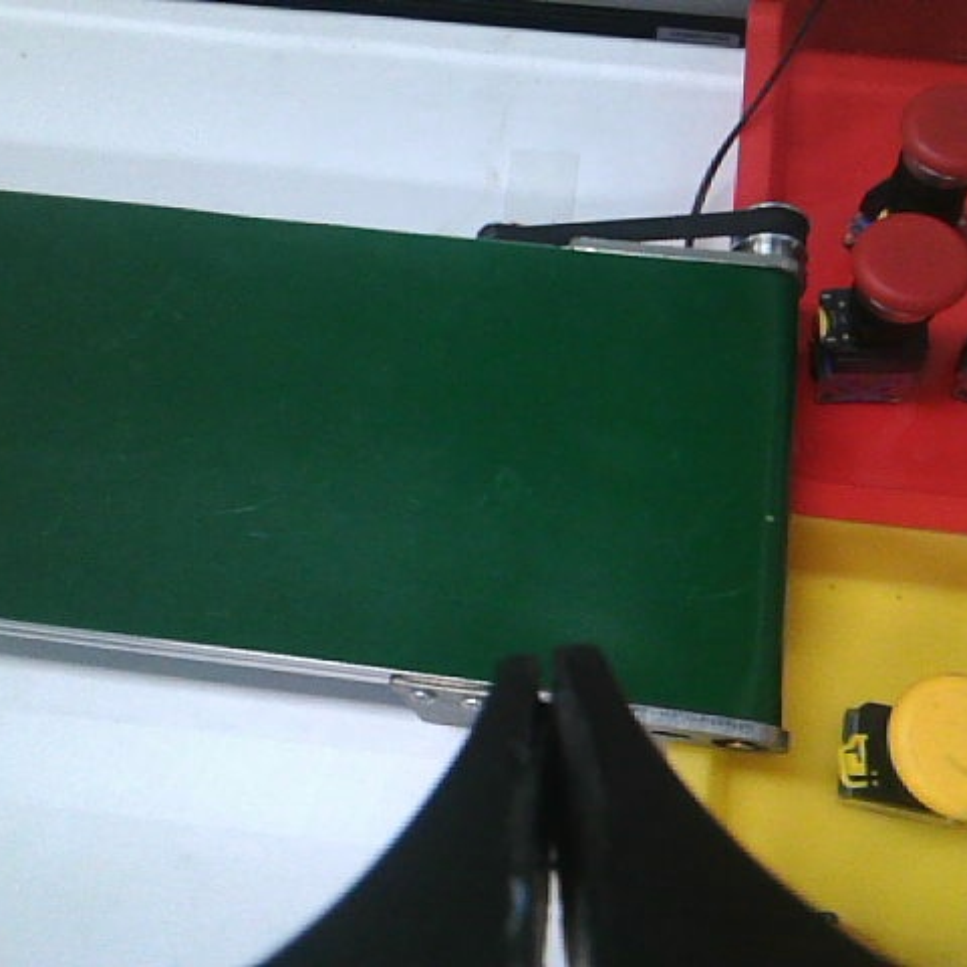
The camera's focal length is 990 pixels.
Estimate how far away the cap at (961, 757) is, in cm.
25.3
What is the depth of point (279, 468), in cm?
30.7
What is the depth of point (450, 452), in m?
0.308
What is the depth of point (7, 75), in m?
0.467
